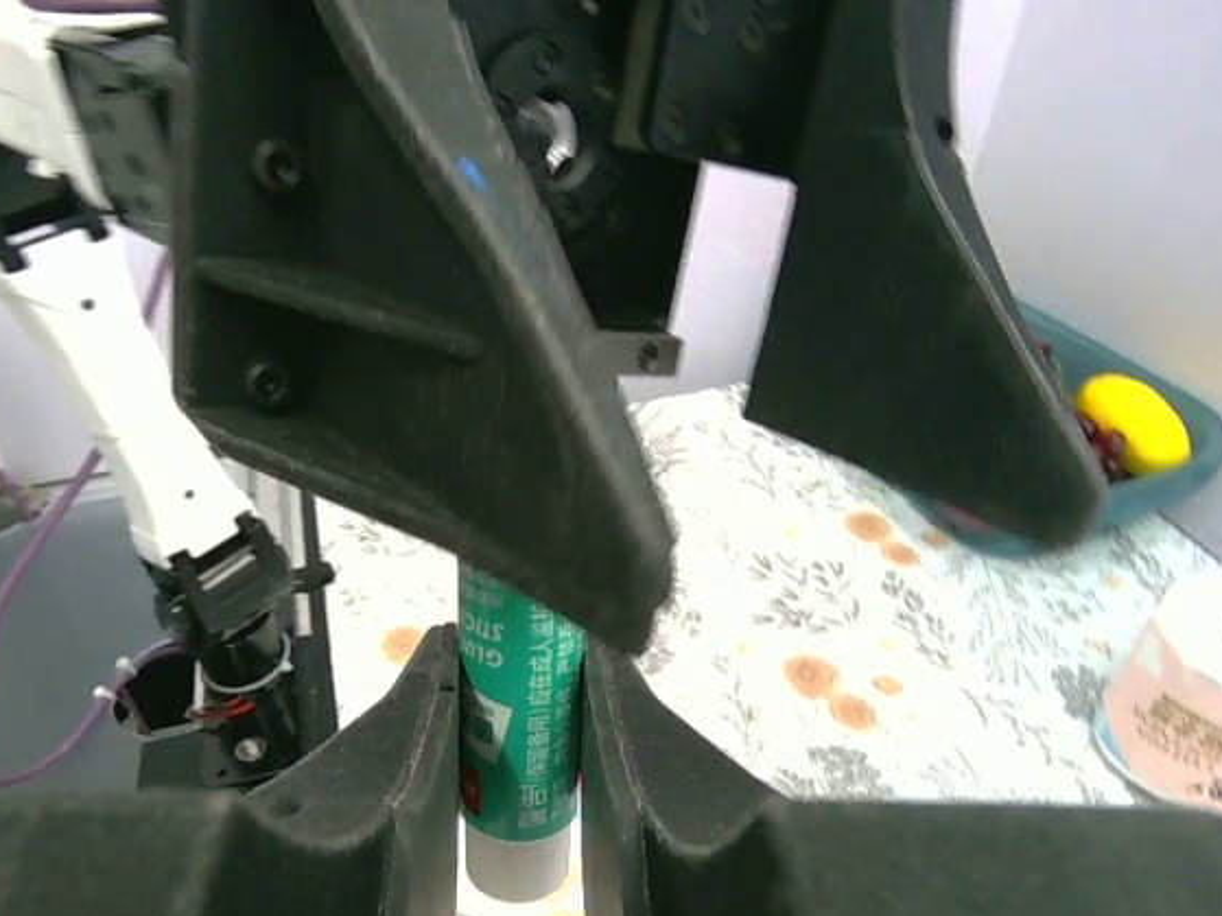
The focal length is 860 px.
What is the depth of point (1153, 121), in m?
0.698
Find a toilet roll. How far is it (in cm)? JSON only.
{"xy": [1164, 722], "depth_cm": 50.2}
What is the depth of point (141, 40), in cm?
25.1
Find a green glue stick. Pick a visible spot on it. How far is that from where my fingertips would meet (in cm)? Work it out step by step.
Where the fingertips would meet: pixel (528, 645), depth ≈ 14.9 cm
Green glue stick: pixel (523, 654), depth ≈ 11.5 cm
Ahead = object depth - fingertip depth = 11.5 - 14.9 = -3.4 cm
Right of the fingertips ≈ 0.0 cm
Down from the fingertips ≈ -0.3 cm
Straight-line distance = √(ahead² + right² + down²) = √((-3.4)² + 0.0² + (-0.3)²) = 3.4 cm
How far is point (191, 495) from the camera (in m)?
0.518
